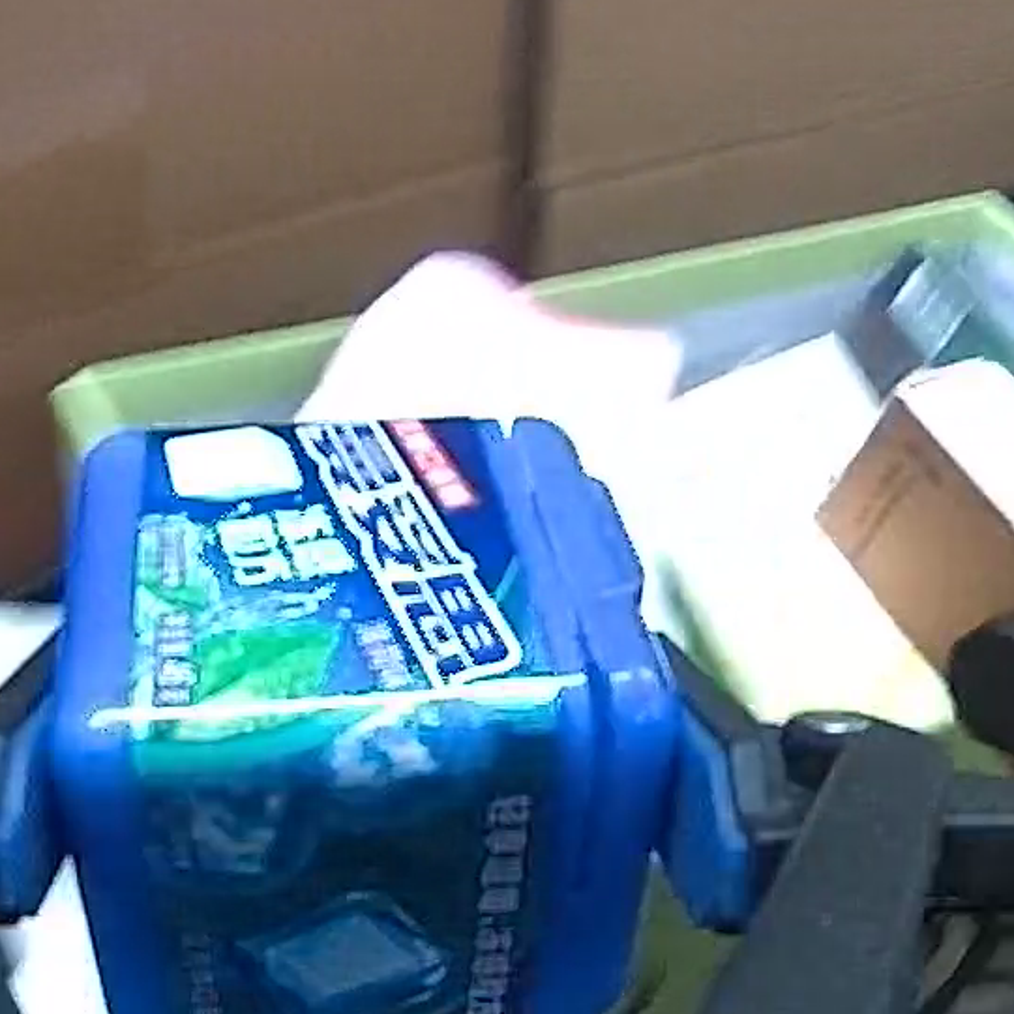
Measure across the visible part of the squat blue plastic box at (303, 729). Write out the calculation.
Physical size ≈ 5.3 cm
Edges: (44, 734), (679, 722)
Size in the image = √((679 − 44)² + (734 − 722)²) = 635 px
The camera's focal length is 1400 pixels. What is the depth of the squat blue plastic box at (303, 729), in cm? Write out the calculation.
Distance = focal length × physical size ÷ size in the image = 1400 × 5.3 ÷ 635 = 11.7 cm
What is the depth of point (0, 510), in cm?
37.6
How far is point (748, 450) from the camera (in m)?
0.32
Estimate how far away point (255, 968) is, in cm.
11.7
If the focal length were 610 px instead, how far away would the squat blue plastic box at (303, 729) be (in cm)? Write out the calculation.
Distance = focal length × physical size ÷ size in the image = 610 × 5.3 ÷ 635 = 5.1 cm
